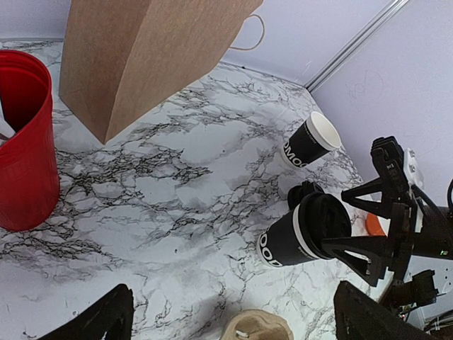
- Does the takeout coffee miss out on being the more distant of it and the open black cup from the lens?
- yes
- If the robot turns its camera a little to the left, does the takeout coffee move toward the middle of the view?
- no
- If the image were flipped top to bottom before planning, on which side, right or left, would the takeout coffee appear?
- right
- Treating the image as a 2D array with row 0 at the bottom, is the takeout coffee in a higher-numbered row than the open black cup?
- no
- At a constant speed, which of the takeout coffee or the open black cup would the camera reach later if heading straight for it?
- the open black cup
